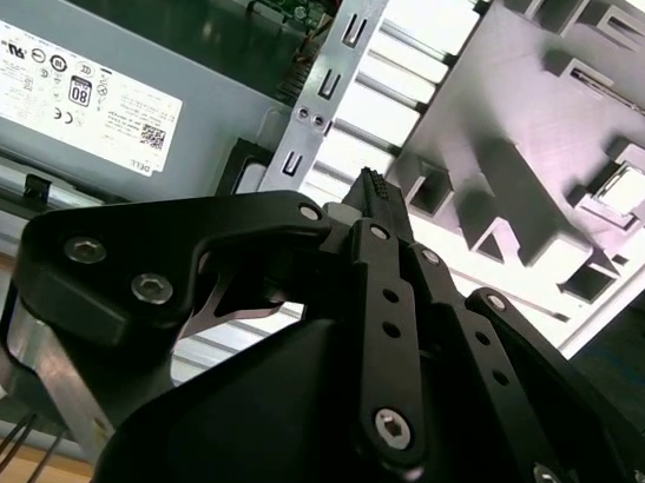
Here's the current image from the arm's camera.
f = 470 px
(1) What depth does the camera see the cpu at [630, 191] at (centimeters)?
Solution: 36.0 cm
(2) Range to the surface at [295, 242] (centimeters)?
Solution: 11.5 cm
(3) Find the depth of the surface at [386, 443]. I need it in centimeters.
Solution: 6.4 cm
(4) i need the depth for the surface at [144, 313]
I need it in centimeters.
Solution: 7.4 cm
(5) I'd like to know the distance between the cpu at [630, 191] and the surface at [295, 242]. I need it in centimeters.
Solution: 35.3 cm
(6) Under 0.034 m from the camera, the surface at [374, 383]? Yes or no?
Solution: no
